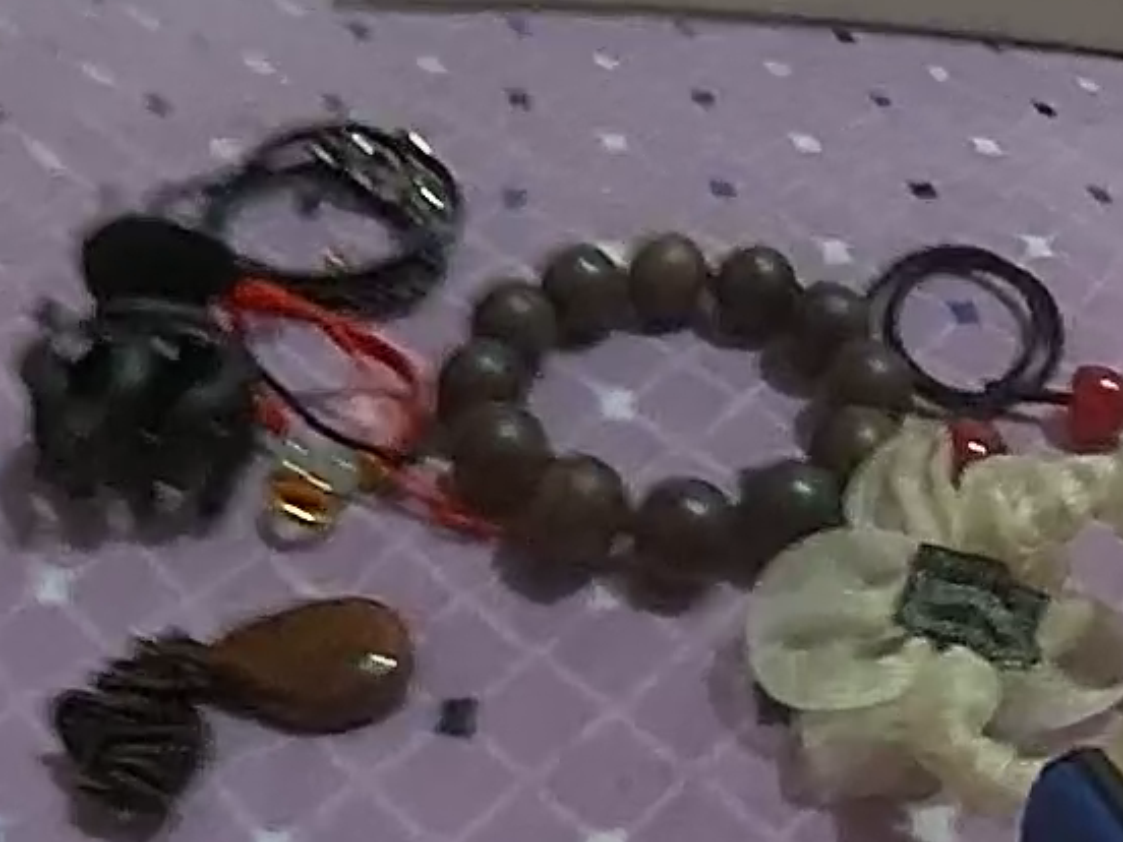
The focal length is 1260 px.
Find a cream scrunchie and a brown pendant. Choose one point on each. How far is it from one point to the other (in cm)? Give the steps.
Cream scrunchie: at (896, 712), depth ≈ 18.3 cm
Brown pendant: at (318, 668), depth ≈ 20.6 cm
Gap across the image ≈ 9.2 cm
Depth gap = 20.6 − 18.3 = 2.3 cm
Distance = √(gap across the image² + depth gap²) = √(9.2² + 2.3²) = 9.5 cm
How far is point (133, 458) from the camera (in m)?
0.225
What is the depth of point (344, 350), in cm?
25.3
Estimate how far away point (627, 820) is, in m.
0.190
